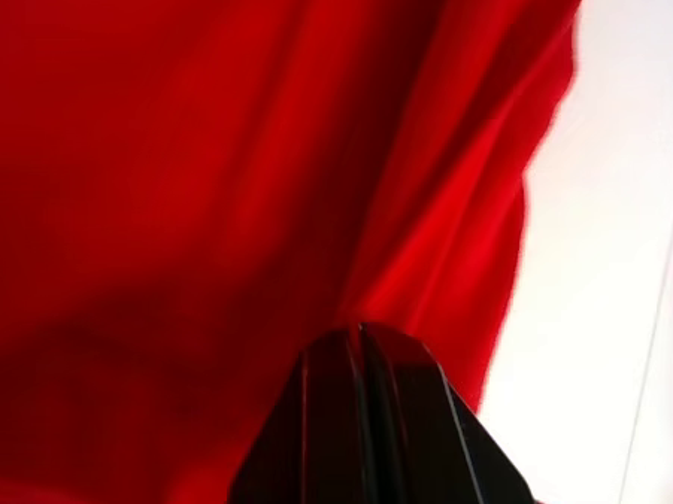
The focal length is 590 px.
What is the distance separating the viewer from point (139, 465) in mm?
86

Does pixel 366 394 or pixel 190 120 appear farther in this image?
pixel 190 120

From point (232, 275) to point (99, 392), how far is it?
1.17 inches

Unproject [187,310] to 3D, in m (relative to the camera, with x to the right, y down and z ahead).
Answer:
(-0.025, 0.010, 0.096)

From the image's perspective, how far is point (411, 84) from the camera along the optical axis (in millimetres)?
123

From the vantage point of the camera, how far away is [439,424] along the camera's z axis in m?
0.065

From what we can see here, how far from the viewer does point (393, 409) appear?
0.067 m

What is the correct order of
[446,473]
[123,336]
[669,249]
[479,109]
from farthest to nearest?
[669,249], [479,109], [123,336], [446,473]

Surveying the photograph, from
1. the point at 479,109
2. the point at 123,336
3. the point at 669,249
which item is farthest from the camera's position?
the point at 669,249

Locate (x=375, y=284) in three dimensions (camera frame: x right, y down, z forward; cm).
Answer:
(0.7, 0.6, 10.2)

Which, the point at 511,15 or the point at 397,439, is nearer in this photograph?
the point at 397,439

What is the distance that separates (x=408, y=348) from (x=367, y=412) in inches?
0.47

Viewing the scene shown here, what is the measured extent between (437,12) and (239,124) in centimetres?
5.4

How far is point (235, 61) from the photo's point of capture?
0.104 metres

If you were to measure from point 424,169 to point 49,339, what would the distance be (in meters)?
0.070

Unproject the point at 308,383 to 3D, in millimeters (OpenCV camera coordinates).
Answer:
(-4, 17, 72)

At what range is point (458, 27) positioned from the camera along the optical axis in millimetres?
122

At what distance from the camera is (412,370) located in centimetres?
7.2

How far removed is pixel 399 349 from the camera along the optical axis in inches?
3.04

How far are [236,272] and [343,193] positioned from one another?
0.087 ft

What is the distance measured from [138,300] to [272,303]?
24 millimetres

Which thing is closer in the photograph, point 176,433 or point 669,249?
point 176,433

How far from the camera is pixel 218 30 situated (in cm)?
10.1
